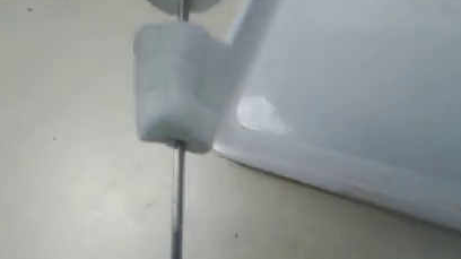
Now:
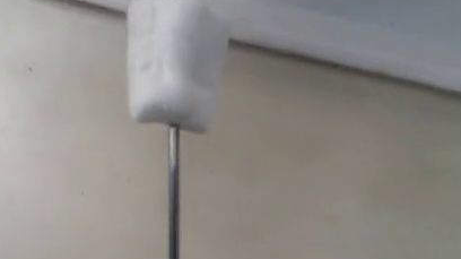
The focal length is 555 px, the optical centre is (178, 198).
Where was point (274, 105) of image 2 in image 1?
out of view
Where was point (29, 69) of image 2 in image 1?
[236, 236]
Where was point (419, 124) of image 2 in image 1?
out of view
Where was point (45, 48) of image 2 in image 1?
[252, 217]
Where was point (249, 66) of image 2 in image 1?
out of view
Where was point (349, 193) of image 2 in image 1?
out of view
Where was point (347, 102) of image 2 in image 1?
out of view
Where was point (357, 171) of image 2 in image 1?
out of view
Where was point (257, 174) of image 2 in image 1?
out of view
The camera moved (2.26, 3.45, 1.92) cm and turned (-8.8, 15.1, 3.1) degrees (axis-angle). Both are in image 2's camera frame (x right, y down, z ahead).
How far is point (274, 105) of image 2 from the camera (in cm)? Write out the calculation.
Same point in image 1: out of view, so can't triangulate
Depth by eye ≈ 21.5 cm
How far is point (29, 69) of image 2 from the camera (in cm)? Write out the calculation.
Same point in image 1: (236, 236)
Lens distortion: small
Without the rotation = (236, 236) rotated by (8.8, -15.1, -3.1) degrees = (88, 151)
Disparity in y = 151 - 69 = 82 px
Pixels from centre = 151 - 198 = -47 px
Depth = (focal length × move down - pixels from centre × move ahead) / disparity = (555 × 3.45 - (-47) × 1.92) / 82 = (1914.75 - (-90.24)) / 82 = 2004.99 / 82 = 24.5 cm
